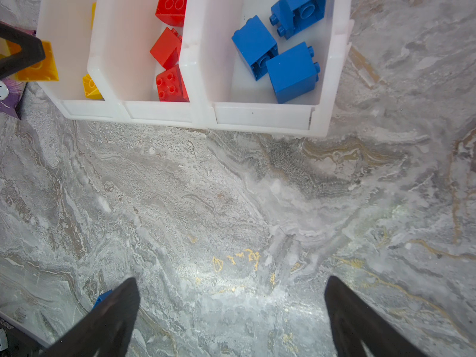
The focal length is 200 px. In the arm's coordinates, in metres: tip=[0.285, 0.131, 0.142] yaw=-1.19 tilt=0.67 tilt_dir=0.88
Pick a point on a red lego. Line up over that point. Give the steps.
Red lego: pixel (166, 51)
Going straight down, the gripper lands at: (271, 237)
Offset right in the picture ~ -0.126 m
Offset up in the picture ~ 0.218 m
Picture right, in the arm's axes = (cos(yaw), sin(yaw)) = (cos(-1.19), sin(-1.19)) = (0.372, -0.928)
Picture up, in the arm's axes = (-sin(yaw), cos(yaw)) = (0.928, 0.372)
Move = offset right * picture right + offset up * picture up = -0.126 * (0.372, -0.928) + 0.218 * (0.928, 0.372) = (0.155, 0.198) m
New position = tip + move = (0.285, 0.131) + (0.155, 0.198) = (0.440, 0.329) m
Length of the move = sqrt(0.155**2 + 0.198**2) = 0.251 m
Lined up before moving (within 0.02 m)? 0.251 >= 0.02, so no
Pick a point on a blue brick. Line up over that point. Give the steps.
Blue brick: pixel (255, 42)
Going straight down, the gripper lands at: (271, 237)
Offset right in the picture ~ -0.004 m
Offset up in the picture ~ 0.184 m
Picture right, in the arm's axes = (cos(yaw), sin(yaw)) = (cos(-1.19), sin(-1.19)) = (0.372, -0.928)
Picture up, in the arm's axes = (-sin(yaw), cos(yaw)) = (0.928, 0.372)
Move = offset right * picture right + offset up * picture up = -0.004 * (0.372, -0.928) + 0.184 * (0.928, 0.372) = (0.169, 0.072) m
New position = tip + move = (0.285, 0.131) + (0.169, 0.072) = (0.454, 0.203) m
Length of the move = sqrt(0.169**2 + 0.072**2) = 0.184 m
Lined up before moving (within 0.02 m)? 0.184 >= 0.02, so no
